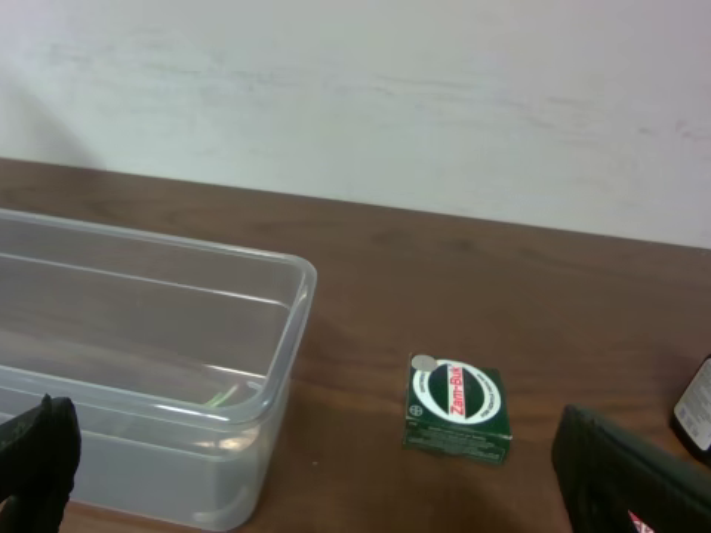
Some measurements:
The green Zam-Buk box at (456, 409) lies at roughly 29.5 cm from the camera.
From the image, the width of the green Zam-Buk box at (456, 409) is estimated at 6.0 cm.
